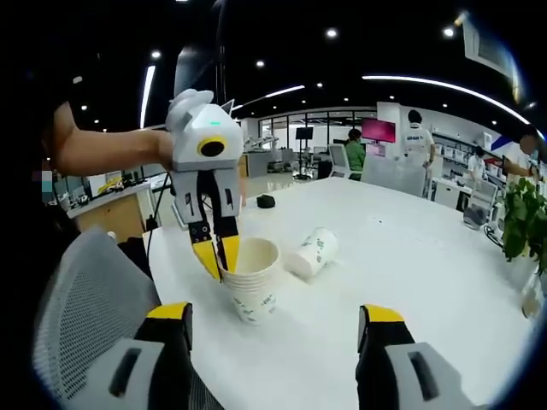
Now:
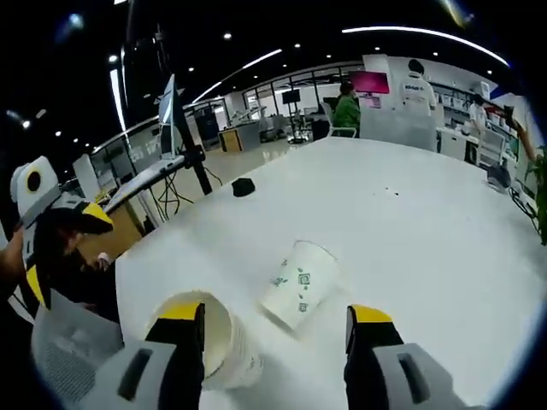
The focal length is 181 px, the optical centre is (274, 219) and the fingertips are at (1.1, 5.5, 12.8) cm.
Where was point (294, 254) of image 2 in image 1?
[315, 232]
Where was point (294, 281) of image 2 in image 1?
[314, 244]
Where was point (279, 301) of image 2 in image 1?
[305, 252]
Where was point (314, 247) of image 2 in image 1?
[326, 230]
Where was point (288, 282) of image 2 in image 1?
[311, 244]
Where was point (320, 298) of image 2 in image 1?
[327, 260]
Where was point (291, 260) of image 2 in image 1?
[312, 236]
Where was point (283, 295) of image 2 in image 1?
[307, 250]
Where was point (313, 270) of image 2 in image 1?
[325, 240]
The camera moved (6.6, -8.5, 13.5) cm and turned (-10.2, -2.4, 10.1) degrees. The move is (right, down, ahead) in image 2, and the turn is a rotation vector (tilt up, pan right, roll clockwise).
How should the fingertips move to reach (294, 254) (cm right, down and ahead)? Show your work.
Match in image 1: (315, 232)
Lens distortion: small
Corrected for the turn = (315, 232) rotated by (10.2, 2.4, -10.1) degrees = (322, 192)
Shift in y = 192 - 254 = -62 px
Pixels from centre = 192 - 219 = -27 px
Depth = (focal length * move down - pixels from centre * move ahead) / shift = (181 * (-8.5) - (-27) * 13.5) / (-62) = (-1538.5 - (-364.5)) / (-62) = -1174 / (-62) = 18.9 cm
Right of the camera = (x - centre x) * depth / focal length = (294 - 274) * 18.9 / 181 = 2.1 cm
Down from the camera = (y - centre y) * depth / focal length = (254 - 219) * 18.9 / 181 = 3.7 cm
Offset = (right, down, depth) - fingertips = (2.1, 3.7, 18.9) - (1.1, 5.5, 12.8) = (1.0, -1.8, 6.1) cm
Between the fingers? no
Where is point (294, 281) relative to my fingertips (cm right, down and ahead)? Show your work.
Match in image 1: (314, 244)
Lens distortion: small
Corrected for the turn = (314, 244) rotated by (10.2, 2.4, -10.1) degrees = (323, 204)
Shift in y = 204 - 281 = -77 px
Pixels from centre = 204 - 219 = -15 px
Depth = (focal length * move down - pixels from centre * move ahead) / shift = (181 * (-8.5) - (-15) * 13.5) / (-77) = (-1538.5 - (-202.5)) / (-77) = -1336 / (-77) = 17.4 cm
Right of the camera: about 2.0 cm
Down from the camera: about 6.2 cm
Offset = (right, down, depth) - fingertips = (2.0, 6.2, 17.4) - (1.1, 5.5, 12.8) = (0.9, 0.7, 4.6) cm
Between the fingers? no
